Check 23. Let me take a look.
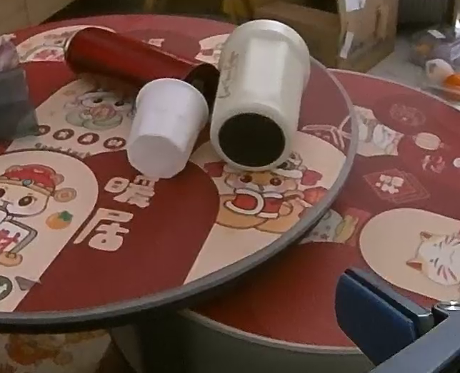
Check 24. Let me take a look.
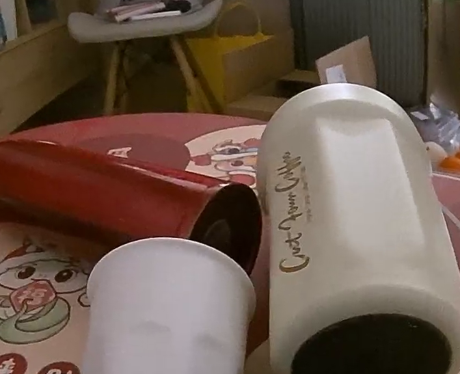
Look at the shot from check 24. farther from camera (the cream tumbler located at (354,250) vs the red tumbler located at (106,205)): red tumbler
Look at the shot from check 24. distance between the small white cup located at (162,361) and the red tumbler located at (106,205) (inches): 4.4
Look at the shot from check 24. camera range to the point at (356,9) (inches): 59.4
